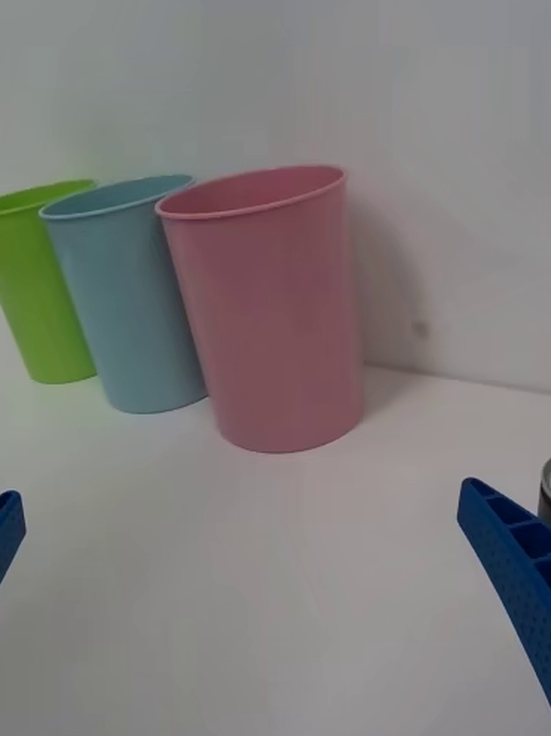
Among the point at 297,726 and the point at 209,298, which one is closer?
the point at 297,726

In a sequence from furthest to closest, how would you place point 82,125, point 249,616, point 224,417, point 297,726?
point 82,125 → point 224,417 → point 249,616 → point 297,726

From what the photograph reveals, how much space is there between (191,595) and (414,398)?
28.6 centimetres

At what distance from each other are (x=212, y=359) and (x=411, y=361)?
21.9cm

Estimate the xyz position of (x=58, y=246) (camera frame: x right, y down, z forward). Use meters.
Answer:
(-0.212, -0.119, 0.555)

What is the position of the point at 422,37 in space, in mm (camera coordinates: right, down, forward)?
(117, -263, 458)

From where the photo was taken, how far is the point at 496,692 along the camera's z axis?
320 mm

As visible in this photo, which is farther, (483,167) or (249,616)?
(483,167)

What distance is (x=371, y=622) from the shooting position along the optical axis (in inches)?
14.40

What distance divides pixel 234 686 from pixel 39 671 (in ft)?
0.415

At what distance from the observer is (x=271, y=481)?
49.6cm

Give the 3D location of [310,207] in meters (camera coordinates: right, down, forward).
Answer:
(0.026, -0.119, 0.430)

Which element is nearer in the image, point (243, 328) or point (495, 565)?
point (495, 565)

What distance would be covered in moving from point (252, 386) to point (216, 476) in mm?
86

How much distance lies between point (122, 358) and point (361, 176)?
293mm

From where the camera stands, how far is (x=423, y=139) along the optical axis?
0.495 meters

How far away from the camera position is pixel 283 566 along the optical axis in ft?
1.358

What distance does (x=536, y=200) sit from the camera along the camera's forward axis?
1.547 ft

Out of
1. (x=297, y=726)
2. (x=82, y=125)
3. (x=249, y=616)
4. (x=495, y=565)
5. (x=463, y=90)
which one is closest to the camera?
(x=495, y=565)

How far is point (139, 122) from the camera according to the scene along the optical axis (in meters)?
0.658

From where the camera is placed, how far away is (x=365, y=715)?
0.317m

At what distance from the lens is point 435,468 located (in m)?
0.483

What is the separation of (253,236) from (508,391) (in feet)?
0.961
